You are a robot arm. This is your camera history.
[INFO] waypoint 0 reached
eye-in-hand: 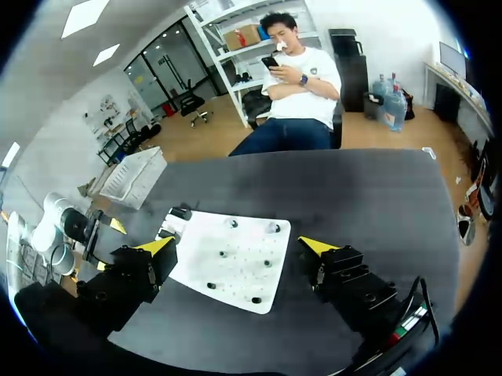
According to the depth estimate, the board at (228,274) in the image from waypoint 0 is 24 cm from the camera.
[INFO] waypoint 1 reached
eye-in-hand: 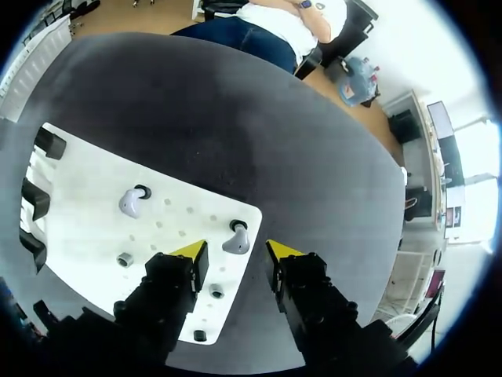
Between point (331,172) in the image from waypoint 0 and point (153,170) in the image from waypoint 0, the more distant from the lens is point (153,170) in the image from waypoint 0.
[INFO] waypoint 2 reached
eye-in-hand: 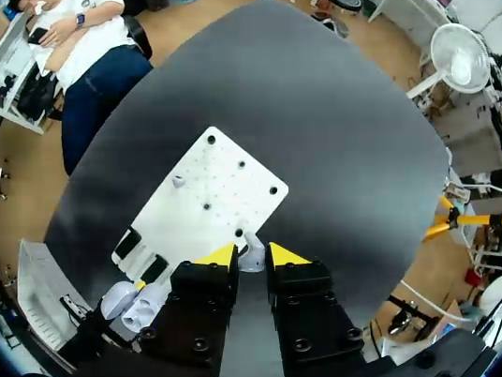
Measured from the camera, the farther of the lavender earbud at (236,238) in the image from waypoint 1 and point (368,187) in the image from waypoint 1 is point (368,187) in the image from waypoint 1.
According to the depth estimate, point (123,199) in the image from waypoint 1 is 8 cm from the camera.
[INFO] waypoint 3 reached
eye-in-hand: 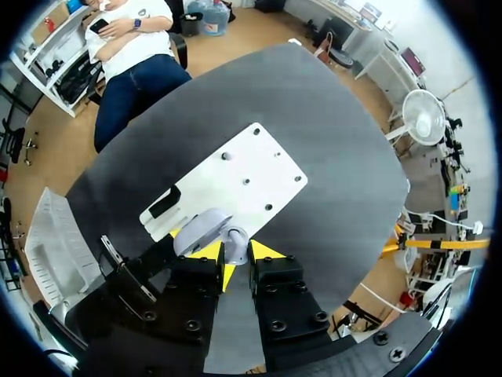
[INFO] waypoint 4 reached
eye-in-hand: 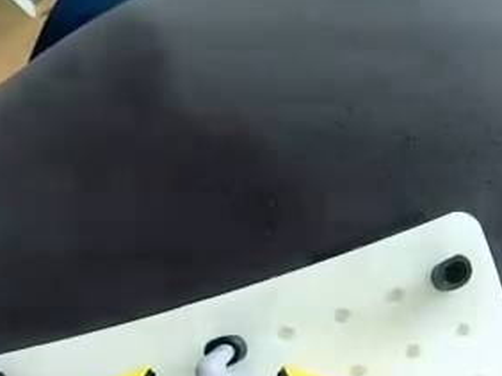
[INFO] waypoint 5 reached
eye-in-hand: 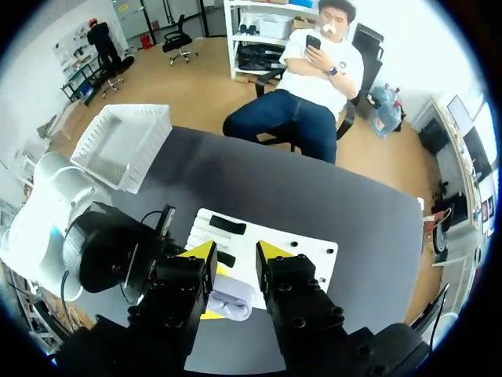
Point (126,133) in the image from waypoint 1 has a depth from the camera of 12 cm.
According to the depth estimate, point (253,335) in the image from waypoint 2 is 29 cm from the camera.
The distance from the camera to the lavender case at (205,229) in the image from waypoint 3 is 10 cm.
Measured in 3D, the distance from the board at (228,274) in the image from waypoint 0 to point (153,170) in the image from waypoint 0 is 46 cm.
